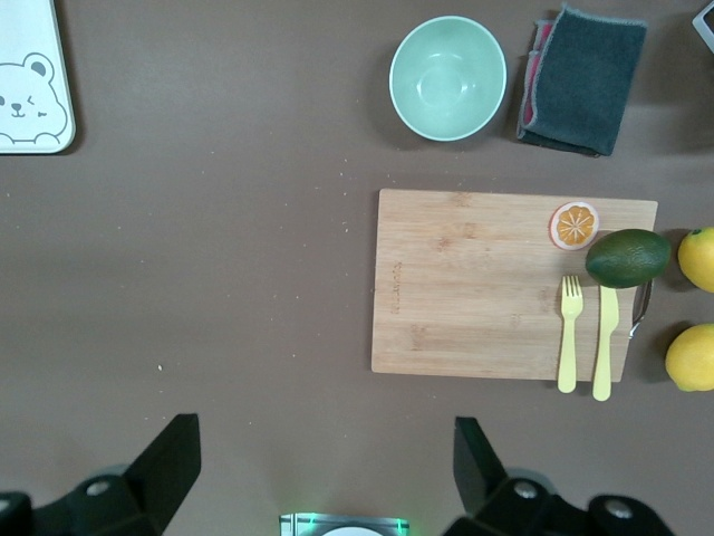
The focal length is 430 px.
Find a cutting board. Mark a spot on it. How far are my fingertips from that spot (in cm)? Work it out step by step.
Where the fingertips would meet: pixel (331, 427), depth: about 16.4 cm
Cutting board: pixel (470, 273), depth: about 53.0 cm
Forward = object depth - fingertip depth = 53.0 - 16.4 = 36.6 cm
Right of the fingertips: about 14.6 cm
Down from the fingertips: about -5.6 cm
Distance = sqrt(forward^2 + right^2 + down^2) = sqrt(36.6^2 + 14.6^2 + (-5.6)^2) = 39.8 cm
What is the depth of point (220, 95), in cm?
50.2
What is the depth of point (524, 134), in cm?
48.7
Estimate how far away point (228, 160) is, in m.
0.52
